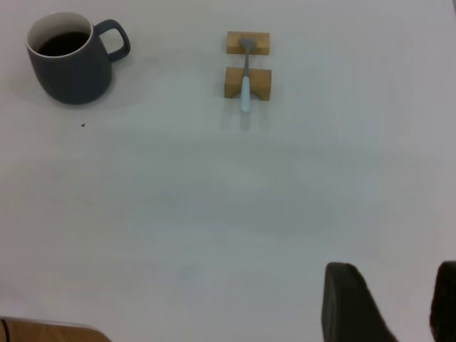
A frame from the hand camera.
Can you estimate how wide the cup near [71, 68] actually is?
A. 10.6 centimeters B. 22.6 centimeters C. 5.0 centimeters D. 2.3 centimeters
A
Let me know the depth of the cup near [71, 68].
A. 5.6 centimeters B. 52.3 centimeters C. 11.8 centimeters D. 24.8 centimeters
B
